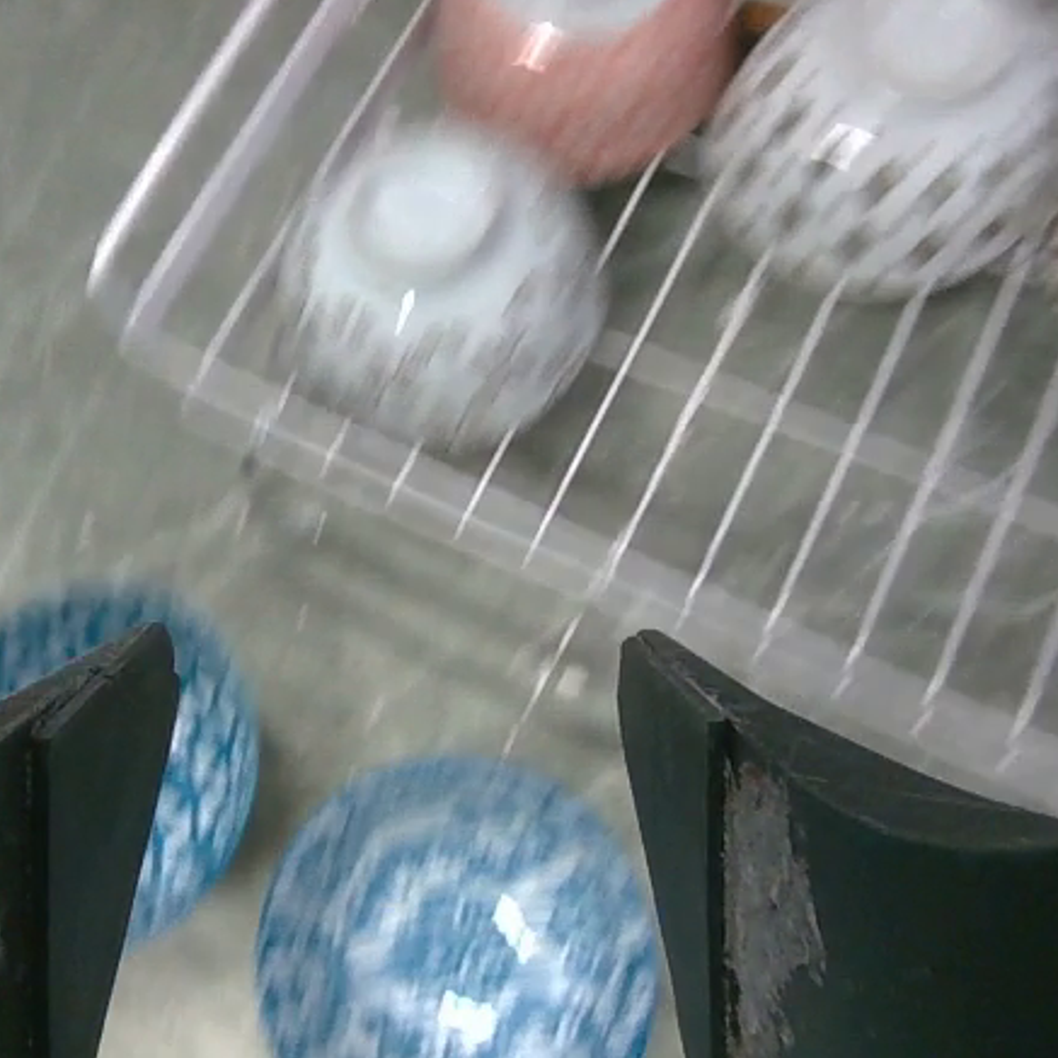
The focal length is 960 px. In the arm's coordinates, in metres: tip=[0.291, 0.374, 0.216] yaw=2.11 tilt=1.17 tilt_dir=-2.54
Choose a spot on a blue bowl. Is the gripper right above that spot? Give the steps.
Blue bowl: at (458, 957)
Where the gripper would land: (504, 735)
Error right in the image ~ -0.016 m
Error up in the image ~ -0.075 m
Image right, in the arm's axes = (cos(yaw), sin(yaw)) = (cos(2.11), sin(2.11)) = (-0.513, 0.858)
Image up, in the arm's axes = (-sin(yaw), cos(yaw)) = (-0.858, -0.513)
Move = error right * image right + error up * image up = -0.016 * (-0.513, 0.858) + (-0.075) * (-0.858, -0.513) = (0.073, 0.025) m
New position = tip + move = (0.291, 0.374) + (0.073, 0.025) = (0.364, 0.399) m
Distance to move = sqrt(0.073**2 + 0.025**2) = 0.077 m
Lined up (within 0.02 m)? 0.077 >= 0.02, so no
